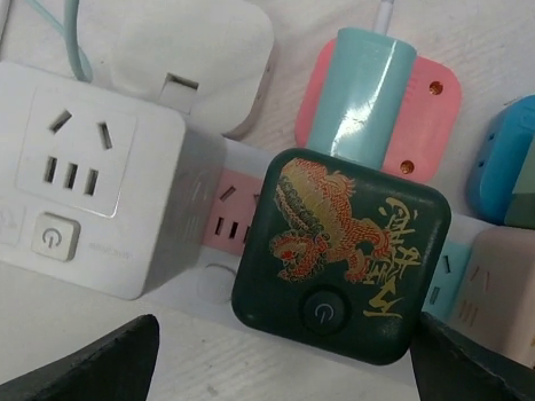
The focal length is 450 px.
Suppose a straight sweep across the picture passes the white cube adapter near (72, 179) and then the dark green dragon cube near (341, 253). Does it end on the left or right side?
Right
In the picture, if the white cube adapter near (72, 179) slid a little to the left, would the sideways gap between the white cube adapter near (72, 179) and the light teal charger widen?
Yes
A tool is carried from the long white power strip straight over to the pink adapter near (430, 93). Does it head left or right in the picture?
Right
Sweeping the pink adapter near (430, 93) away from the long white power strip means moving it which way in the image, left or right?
Right
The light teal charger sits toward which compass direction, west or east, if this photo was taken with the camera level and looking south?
West
